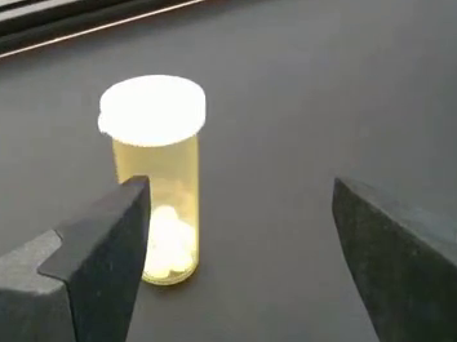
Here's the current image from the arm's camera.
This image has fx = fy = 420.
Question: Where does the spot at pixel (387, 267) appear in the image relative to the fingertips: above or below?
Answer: below

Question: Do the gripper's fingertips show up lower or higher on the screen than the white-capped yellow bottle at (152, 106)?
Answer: lower

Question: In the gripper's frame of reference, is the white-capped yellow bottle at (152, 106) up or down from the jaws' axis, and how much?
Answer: up by 2.0 centimetres

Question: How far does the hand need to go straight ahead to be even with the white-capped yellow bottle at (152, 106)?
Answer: approx. 1.5 centimetres

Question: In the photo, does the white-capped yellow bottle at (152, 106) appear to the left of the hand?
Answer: yep

